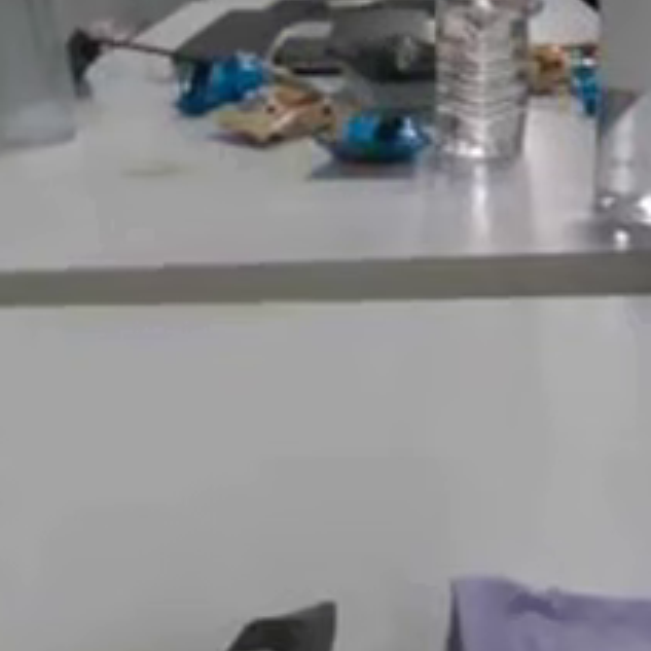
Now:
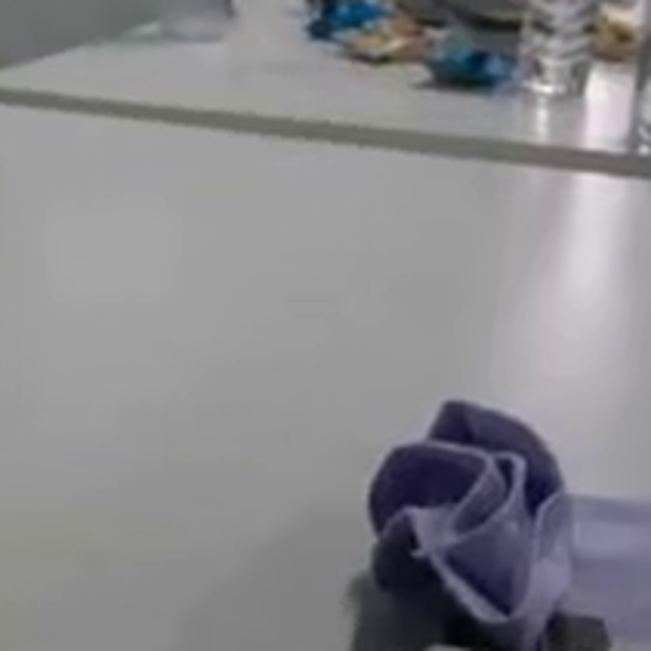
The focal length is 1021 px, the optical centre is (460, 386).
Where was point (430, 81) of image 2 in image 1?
[332, 165]
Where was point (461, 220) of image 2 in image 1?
[415, 431]
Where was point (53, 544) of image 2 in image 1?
out of view
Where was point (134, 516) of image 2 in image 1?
out of view
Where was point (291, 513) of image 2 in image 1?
out of view
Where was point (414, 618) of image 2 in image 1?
out of view
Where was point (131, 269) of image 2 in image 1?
out of view
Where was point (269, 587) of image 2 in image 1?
out of view
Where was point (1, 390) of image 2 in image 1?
out of view
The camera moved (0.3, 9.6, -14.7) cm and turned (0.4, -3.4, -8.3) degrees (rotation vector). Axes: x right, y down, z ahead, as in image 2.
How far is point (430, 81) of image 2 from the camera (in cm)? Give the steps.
Match in image 1: (332, 165)
Lens distortion: small
Without the rotation = (332, 165) rotated by (-0.4, 3.4, 8.3) degrees = (426, 162)
Disparity in y = 162 - 81 = 81 px
Pixels from centre = 162 - 386 = -224 px
Depth = (focal length * move down - pixels from centre * move ahead) / disparity = (1021 * 9.6 - (-224) * (-14.7)) / 81 = (9801.6 - 3292.8) / 81 = 6508.8 / 81 = 80.4 cm
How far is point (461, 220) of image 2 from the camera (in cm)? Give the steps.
Match in image 1: (415, 431)
Lens distortion: small
Without the rotation = (415, 431) rotated by (-0.4, 3.4, 8.3) degrees = (469, 435)
Disparity in y = 435 - 220 = 215 px
Pixels from centre = 435 - 386 = 49 px
Depth = (focal length * move down - pixels from centre * move ahead) / disparity = (1021 * 9.6 - 49 * (-14.7)) / 215 = (9801.6 - (-720.3)) / 215 = 10521.9 / 215 = 48.9 cm
